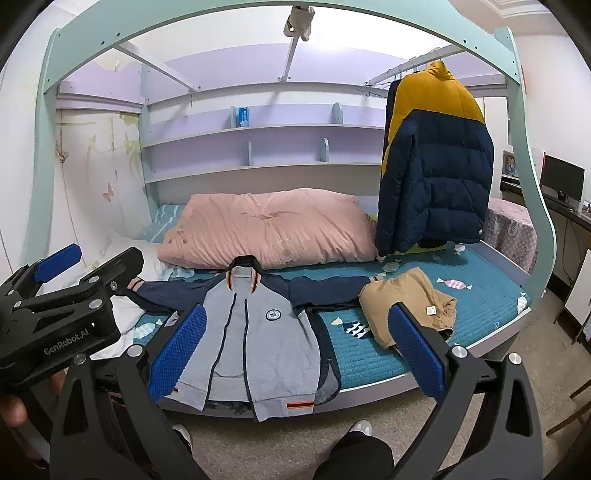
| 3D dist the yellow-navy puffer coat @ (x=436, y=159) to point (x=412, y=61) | 52.4 cm |
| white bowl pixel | Not in frame |
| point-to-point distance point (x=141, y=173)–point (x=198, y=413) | 141.5 cm |
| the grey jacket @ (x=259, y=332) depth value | 63.6 cm |
